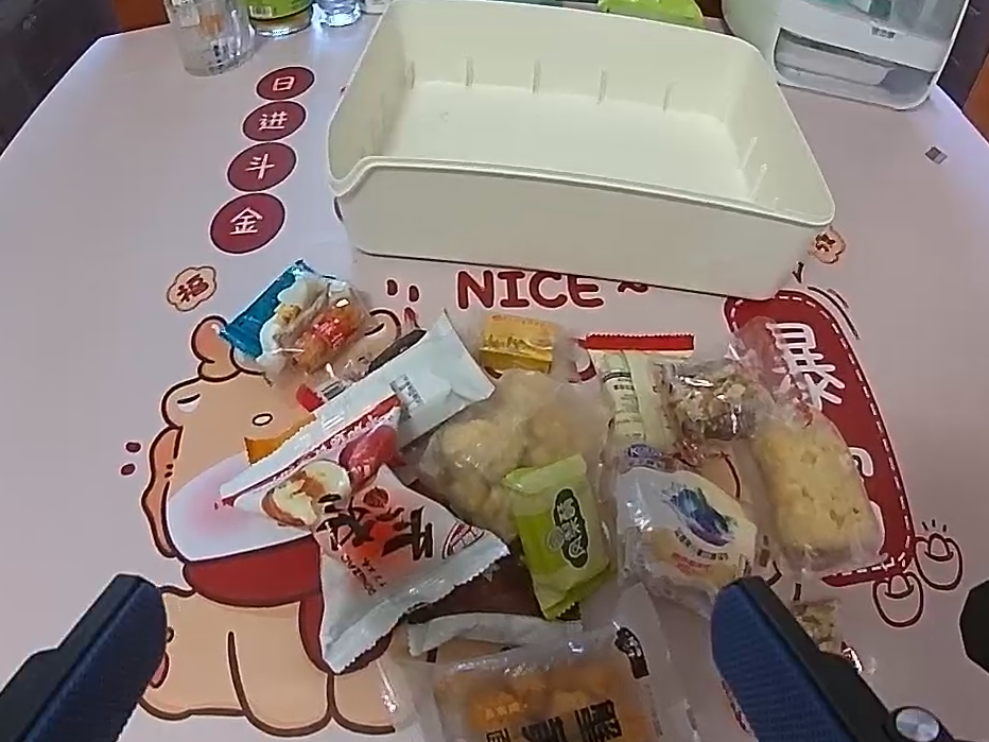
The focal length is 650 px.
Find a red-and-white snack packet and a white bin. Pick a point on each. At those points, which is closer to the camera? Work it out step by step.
Red-and-white snack packet: at (396, 552), depth ≈ 25.9 cm
White bin: at (508, 136), depth ≈ 49.4 cm
Comparison: 25.9 < 49.4
Answer: red-and-white snack packet
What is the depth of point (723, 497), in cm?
29.4
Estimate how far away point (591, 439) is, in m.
0.32
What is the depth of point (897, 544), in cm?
30.4
